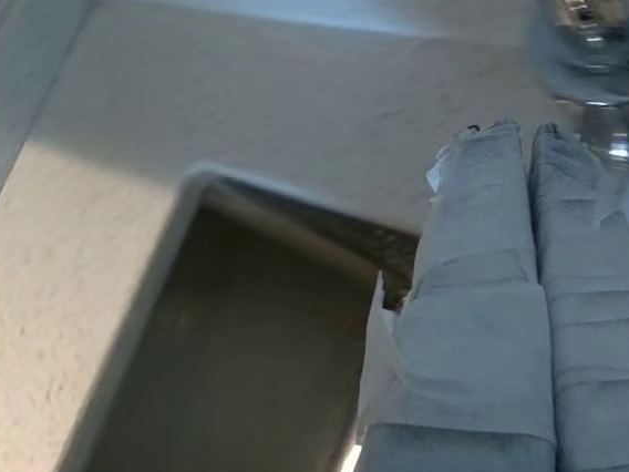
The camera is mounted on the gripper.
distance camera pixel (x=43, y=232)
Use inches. Roughly 17in.
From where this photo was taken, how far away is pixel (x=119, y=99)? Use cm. Roughly 43cm.
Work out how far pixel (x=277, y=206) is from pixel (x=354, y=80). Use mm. Roughly 77mm.
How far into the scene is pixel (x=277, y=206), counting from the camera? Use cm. Roughly 37cm.
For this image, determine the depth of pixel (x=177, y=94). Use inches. Roughly 16in.
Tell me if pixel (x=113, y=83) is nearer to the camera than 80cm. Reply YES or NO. YES.
